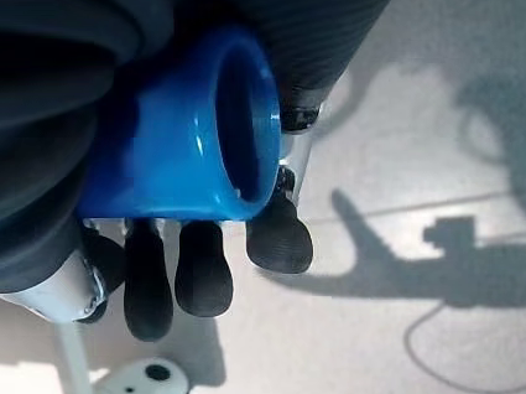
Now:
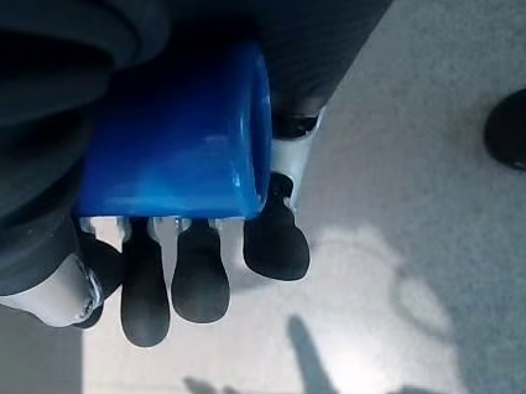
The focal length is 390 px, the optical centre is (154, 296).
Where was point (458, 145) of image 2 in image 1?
out of view
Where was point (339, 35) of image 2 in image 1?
on the gripper
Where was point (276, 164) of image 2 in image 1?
on the gripper
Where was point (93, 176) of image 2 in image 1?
on the gripper
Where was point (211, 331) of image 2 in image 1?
hidden
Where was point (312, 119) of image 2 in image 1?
on the gripper
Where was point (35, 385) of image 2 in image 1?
hidden
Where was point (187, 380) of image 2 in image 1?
hidden
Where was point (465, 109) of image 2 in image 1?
out of view
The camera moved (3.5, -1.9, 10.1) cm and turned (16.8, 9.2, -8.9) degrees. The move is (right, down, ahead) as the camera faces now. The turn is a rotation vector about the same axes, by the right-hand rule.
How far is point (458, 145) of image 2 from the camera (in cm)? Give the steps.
Same point in image 1: out of view, so can't triangulate
Estimated depth: about 28.5 cm
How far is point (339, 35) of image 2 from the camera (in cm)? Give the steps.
Same point in image 1: it moves with the camera, so can't triangulate
Estimated depth: about 7.8 cm
